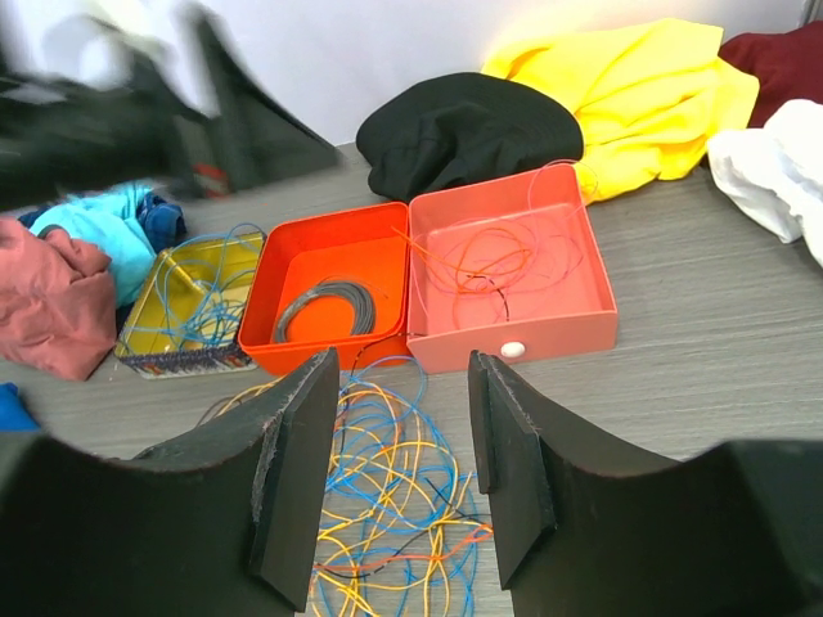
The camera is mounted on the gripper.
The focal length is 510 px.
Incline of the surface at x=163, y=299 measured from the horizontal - 76°
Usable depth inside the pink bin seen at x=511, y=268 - 6.3 cm
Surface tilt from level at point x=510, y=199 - 90°
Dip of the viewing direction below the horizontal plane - 51°
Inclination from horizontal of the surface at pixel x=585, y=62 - 35°
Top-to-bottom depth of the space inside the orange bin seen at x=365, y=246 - 5.4 cm
